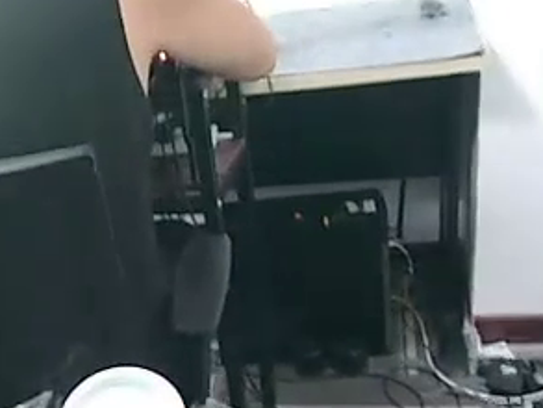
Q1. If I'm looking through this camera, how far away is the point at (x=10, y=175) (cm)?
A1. 68.9 cm

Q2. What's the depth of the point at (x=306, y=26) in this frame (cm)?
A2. 158.2 cm

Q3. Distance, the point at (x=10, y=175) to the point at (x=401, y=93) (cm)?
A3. 103.7 cm

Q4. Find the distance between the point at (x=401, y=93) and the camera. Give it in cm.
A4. 160.8 cm

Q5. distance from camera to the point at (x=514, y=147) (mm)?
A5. 1627 mm

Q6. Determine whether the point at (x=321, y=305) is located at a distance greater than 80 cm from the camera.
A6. yes

